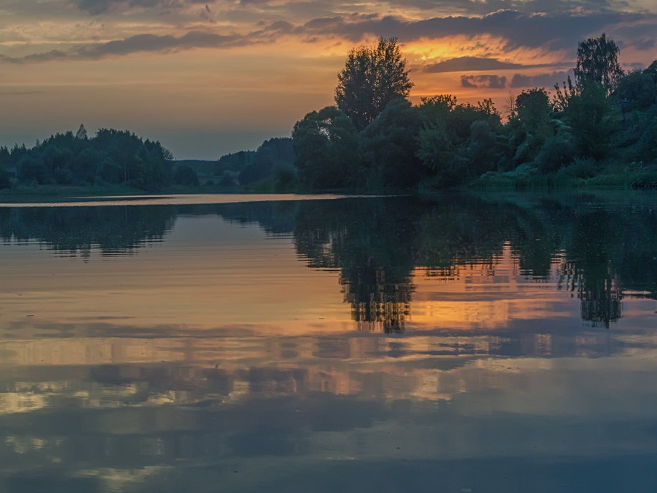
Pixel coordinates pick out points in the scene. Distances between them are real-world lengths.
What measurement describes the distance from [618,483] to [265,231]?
23465 millimetres

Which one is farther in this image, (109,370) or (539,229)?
(539,229)

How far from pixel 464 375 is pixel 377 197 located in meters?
55.6

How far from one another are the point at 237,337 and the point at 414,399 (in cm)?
330

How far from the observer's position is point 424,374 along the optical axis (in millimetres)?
7566

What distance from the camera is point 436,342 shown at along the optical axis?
9.02 m

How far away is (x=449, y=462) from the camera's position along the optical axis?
5444mm

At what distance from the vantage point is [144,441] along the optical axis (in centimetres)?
602

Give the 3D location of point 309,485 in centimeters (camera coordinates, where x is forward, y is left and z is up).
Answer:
(518, 12, -149)

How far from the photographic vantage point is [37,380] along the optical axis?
7.81 metres

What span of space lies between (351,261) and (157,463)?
11771 mm

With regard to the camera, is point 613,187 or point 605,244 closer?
point 605,244

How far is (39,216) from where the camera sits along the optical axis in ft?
140

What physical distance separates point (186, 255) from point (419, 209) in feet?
69.3

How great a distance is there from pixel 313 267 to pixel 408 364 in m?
8.74

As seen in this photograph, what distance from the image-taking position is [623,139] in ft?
236

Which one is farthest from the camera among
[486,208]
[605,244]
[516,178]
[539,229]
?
[516,178]

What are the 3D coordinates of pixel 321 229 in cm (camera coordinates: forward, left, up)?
(2769, 24, 58)

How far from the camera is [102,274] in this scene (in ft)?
53.9

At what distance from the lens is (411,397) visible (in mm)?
6877

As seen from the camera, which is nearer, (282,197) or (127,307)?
(127,307)

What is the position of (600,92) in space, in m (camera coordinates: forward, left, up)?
(68.69, -22.66, 12.81)

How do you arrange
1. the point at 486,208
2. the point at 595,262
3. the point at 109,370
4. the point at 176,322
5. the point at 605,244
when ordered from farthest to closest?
the point at 486,208
the point at 605,244
the point at 595,262
the point at 176,322
the point at 109,370
